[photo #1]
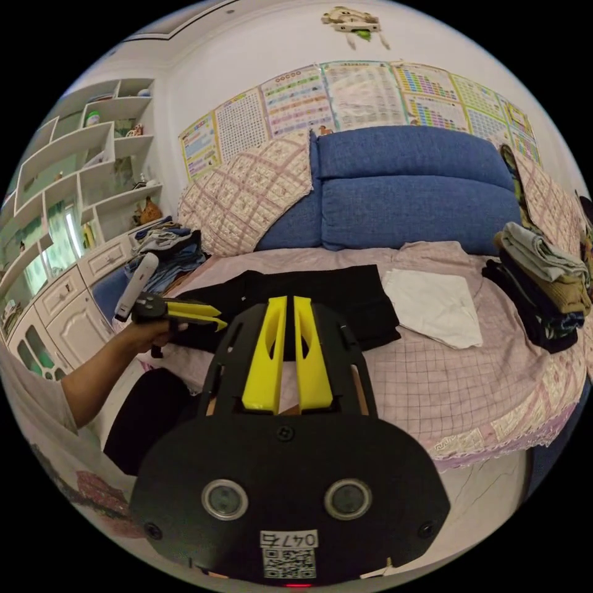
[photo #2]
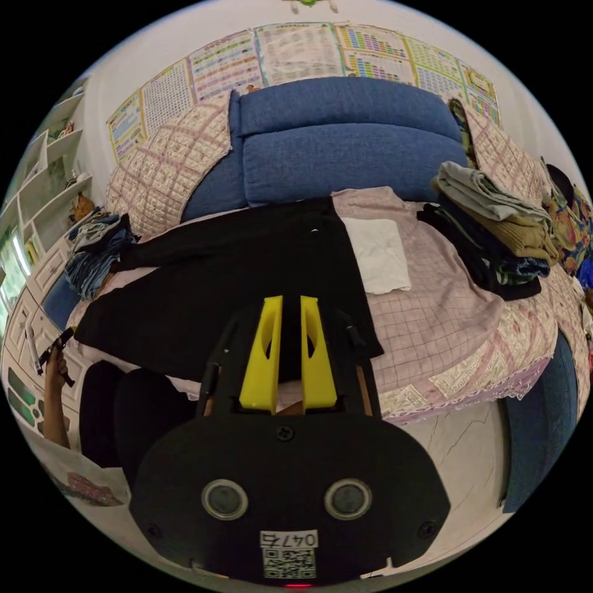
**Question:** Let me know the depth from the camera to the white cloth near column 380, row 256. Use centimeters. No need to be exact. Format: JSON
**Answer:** {"answer_cm": 46}

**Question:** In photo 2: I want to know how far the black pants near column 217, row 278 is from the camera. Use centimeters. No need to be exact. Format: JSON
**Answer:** {"answer_cm": 48}

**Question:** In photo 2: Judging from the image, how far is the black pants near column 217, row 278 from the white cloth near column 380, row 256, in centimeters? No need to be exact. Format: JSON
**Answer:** {"answer_cm": 48}

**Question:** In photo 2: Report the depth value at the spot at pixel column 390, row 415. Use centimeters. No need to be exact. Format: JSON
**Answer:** {"answer_cm": 32}

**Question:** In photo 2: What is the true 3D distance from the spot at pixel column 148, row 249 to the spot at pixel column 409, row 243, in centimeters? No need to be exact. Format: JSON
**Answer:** {"answer_cm": 139}

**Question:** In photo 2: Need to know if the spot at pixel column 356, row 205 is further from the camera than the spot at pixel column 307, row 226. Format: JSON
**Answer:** {"answer": true}

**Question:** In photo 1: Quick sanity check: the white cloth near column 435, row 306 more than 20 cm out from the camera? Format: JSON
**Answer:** {"answer": true}

